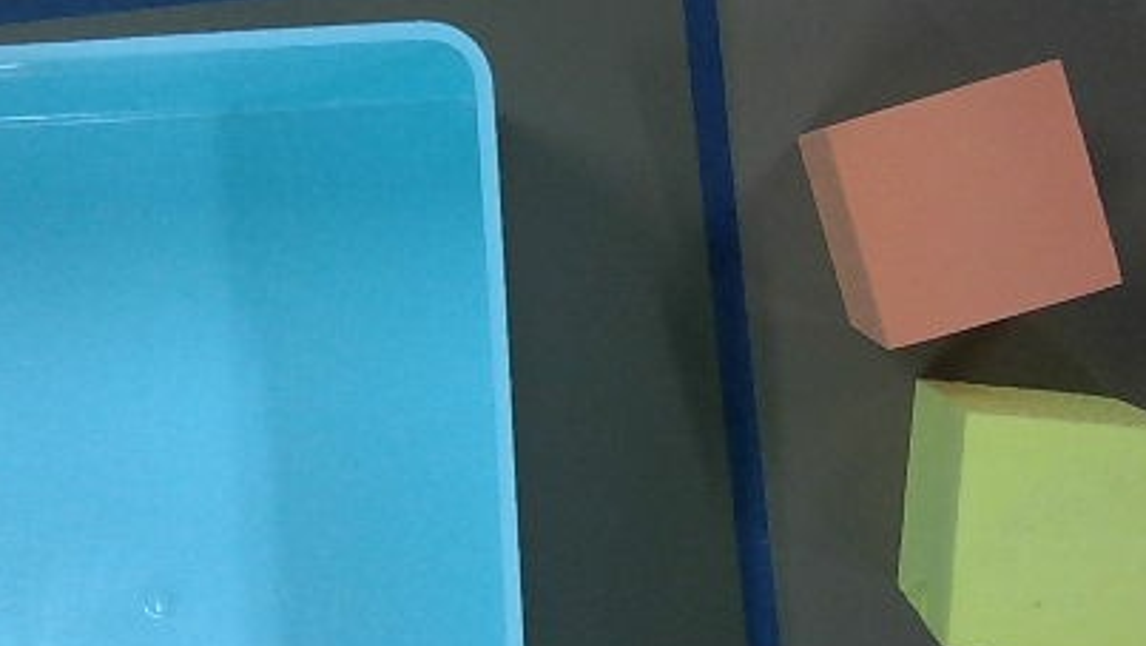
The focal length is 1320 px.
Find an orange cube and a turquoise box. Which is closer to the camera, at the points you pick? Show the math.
Orange cube: at (962, 200), depth ≈ 34.4 cm
Turquoise box: at (81, 451), depth ≈ 41.6 cm
Depths: 34.4 < 41.6
Answer: orange cube
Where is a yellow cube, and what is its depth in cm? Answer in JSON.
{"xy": [1047, 533], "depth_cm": 34.5}
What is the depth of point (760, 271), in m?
0.406
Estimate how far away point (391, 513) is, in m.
0.412
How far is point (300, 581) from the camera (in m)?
0.414
